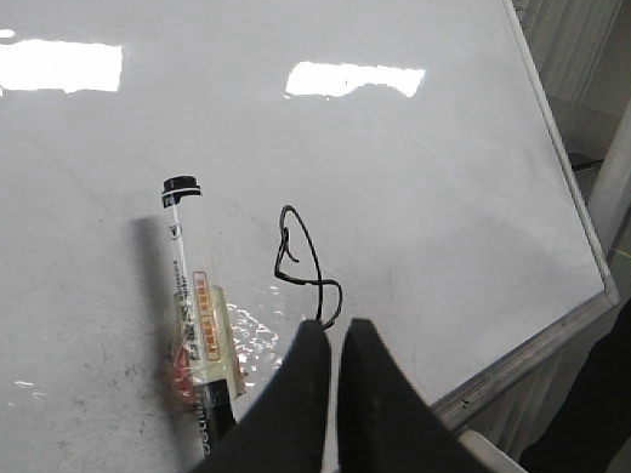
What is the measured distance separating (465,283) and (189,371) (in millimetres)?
244

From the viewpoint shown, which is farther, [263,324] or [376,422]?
[263,324]

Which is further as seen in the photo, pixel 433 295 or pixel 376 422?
pixel 433 295

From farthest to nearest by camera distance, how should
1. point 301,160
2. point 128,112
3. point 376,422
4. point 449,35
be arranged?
point 449,35, point 301,160, point 128,112, point 376,422

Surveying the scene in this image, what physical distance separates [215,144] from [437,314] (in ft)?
0.620

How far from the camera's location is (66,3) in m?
0.232

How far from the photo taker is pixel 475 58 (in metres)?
0.528

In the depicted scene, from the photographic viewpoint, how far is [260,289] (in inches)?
11.03

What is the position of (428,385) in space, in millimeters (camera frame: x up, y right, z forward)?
(-87, 67, 359)

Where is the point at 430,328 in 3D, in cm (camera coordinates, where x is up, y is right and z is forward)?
(-5.7, 7.1, 37.5)

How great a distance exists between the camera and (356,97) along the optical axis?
0.378m

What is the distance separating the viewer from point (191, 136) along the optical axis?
0.267 m

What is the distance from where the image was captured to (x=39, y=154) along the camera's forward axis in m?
0.215

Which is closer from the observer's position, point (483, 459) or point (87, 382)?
point (87, 382)

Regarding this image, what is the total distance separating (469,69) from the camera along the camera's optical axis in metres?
0.514

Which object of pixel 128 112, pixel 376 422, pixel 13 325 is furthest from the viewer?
pixel 128 112

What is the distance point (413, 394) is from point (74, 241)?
0.165 metres

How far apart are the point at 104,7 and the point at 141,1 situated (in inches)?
0.76

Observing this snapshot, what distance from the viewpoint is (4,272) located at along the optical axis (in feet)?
0.652

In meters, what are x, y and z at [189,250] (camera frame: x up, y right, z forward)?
(-0.005, -0.048, 0.232)

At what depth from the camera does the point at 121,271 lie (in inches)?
8.97

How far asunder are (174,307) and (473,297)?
0.246m

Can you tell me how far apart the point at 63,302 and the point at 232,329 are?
0.248 feet
